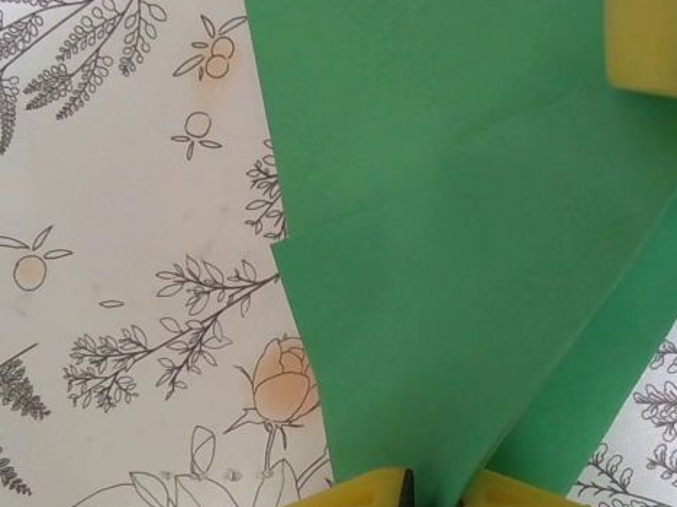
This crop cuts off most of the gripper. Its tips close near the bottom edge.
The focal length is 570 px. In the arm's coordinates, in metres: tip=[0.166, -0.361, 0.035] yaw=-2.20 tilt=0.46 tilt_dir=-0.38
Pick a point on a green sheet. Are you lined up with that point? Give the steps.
Green sheet: at (493, 206)
Where the gripper would land: (430, 492)
Error right in the picture ≈ 0.011 m
Error up in the picture ≈ 0.049 m
Picture right, in the arm's axes = (cos(yaw), sin(yaw)) = (cos(-2.20), sin(-2.20)) = (-0.589, -0.808)
Picture up, in the arm's axes = (-sin(yaw), cos(yaw)) = (0.808, -0.589)
Move = error right * picture right + error up * picture up = 0.011 * (-0.589, -0.808) + 0.049 * (0.808, -0.589) = (0.033, -0.038) m
Goal = tip + move = (0.166, -0.361) + (0.033, -0.038) = (0.199, -0.399) m
Length of the move = sqrt(0.033^2 + (-0.038)^2) = 0.050 m
Lined up (within 0.02 m)? 0.050 >= 0.02, so no
